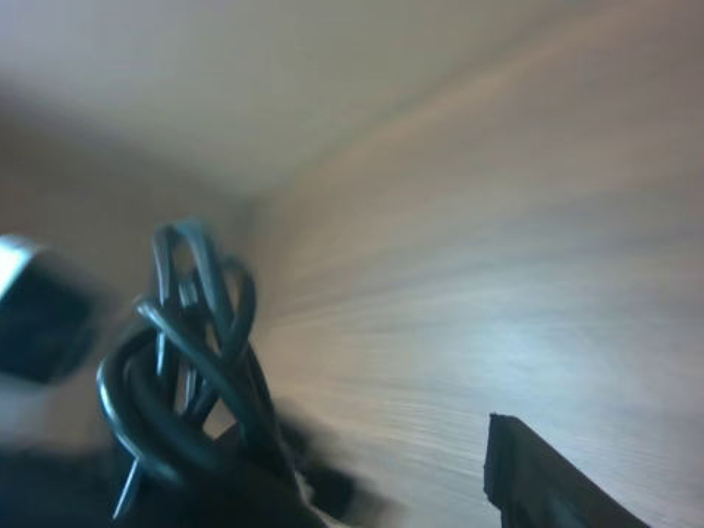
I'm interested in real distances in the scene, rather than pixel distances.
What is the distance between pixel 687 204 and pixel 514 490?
26.5 centimetres

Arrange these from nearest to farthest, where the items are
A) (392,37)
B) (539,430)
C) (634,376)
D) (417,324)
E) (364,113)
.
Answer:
(634,376) < (539,430) < (417,324) < (392,37) < (364,113)

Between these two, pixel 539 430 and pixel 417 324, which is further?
pixel 417 324

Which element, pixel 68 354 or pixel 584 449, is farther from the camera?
pixel 584 449

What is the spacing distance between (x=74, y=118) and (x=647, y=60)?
33.12 inches

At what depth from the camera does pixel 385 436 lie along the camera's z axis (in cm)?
40.7

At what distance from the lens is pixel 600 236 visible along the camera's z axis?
12.05 inches

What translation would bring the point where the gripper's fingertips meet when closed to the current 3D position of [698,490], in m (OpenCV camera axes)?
(0.160, 0.074, 0.120)

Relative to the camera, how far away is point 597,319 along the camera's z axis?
28.7 centimetres

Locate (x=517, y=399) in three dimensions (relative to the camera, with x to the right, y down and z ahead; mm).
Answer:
(112, 92, 314)

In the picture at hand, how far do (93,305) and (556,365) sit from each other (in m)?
0.262

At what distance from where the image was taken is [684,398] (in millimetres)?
233

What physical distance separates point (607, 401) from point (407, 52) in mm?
396

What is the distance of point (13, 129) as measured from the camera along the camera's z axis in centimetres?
81.2

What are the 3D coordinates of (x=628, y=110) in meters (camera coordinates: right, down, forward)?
(0.196, -0.109, 0.322)

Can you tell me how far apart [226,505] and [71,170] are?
0.926 meters

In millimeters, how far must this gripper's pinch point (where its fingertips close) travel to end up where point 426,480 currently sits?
294

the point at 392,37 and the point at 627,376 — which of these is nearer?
the point at 627,376

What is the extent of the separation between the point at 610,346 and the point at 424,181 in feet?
0.899

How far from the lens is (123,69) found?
655 mm

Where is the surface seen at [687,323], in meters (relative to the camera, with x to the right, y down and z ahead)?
(0.182, 0.032, 0.245)

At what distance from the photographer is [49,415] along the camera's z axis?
0.777 m

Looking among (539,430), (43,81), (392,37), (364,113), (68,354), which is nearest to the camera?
(68,354)

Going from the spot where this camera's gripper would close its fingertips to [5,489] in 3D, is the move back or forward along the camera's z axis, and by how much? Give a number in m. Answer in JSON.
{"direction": "forward", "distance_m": 0.035}

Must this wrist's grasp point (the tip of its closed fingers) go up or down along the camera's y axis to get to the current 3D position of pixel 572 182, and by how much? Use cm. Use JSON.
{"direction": "up", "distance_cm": 9.5}

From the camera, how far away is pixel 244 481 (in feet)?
0.258

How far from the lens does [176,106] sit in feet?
2.328
